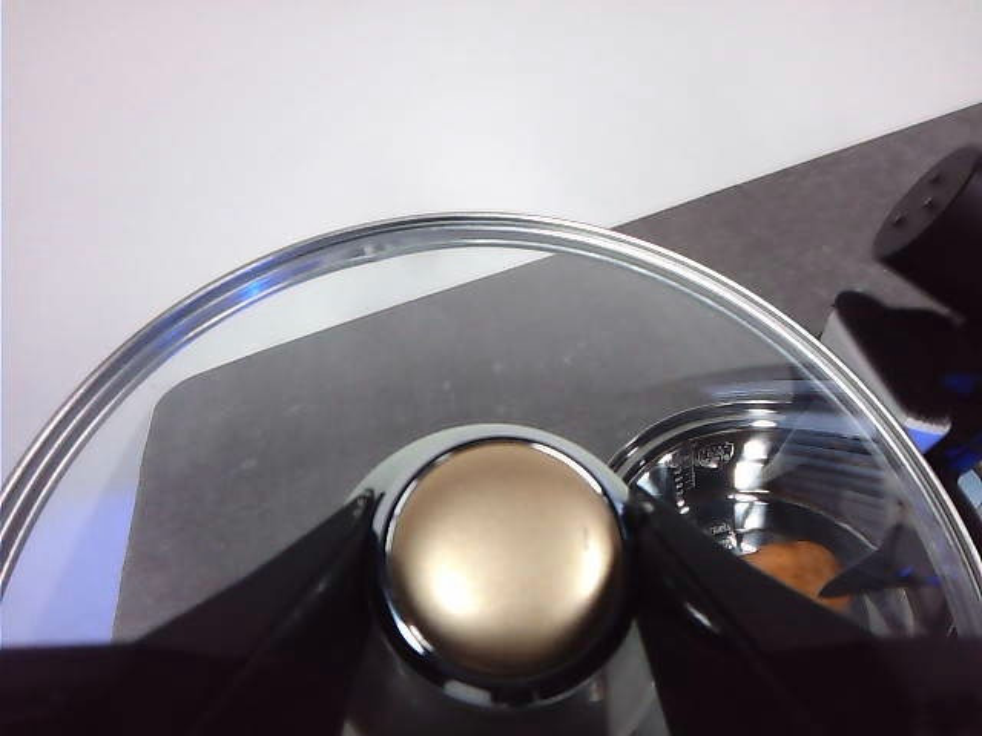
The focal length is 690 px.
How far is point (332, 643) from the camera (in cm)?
9.7
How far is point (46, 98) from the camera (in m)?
0.712
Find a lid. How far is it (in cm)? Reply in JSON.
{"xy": [230, 430], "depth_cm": 78.4}
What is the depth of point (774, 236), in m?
0.873
